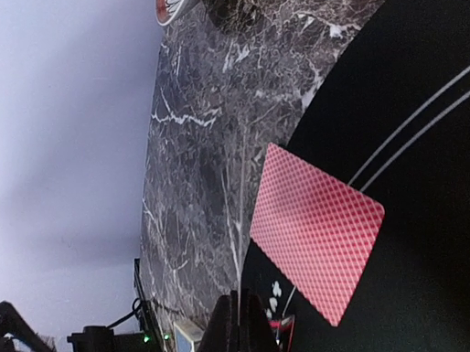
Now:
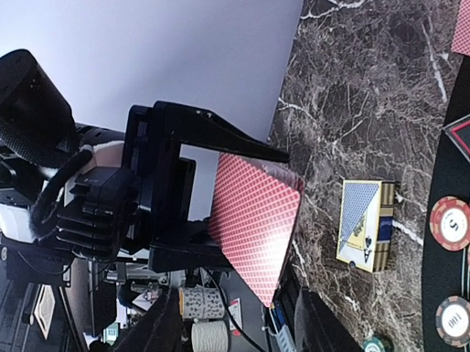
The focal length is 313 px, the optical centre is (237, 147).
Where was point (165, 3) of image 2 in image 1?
[17, 113]
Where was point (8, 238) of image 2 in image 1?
out of view
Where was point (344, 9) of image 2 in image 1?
[173, 122]
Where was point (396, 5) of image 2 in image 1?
[204, 137]
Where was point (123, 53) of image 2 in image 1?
out of view
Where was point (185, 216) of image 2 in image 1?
out of view
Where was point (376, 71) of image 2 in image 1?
[192, 212]
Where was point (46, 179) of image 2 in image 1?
out of view
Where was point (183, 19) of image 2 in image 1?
[37, 129]
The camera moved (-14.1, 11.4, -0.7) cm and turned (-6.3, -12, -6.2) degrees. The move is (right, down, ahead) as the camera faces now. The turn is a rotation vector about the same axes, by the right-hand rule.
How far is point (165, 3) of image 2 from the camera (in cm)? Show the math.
Match in image 1: (17, 113)
Lens distortion: too large to triangulate
Estimated depth ≈ 51.9 cm
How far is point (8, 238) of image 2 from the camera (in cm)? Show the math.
Match in image 1: out of view, so can't triangulate
Estimated depth ≈ 36.4 cm
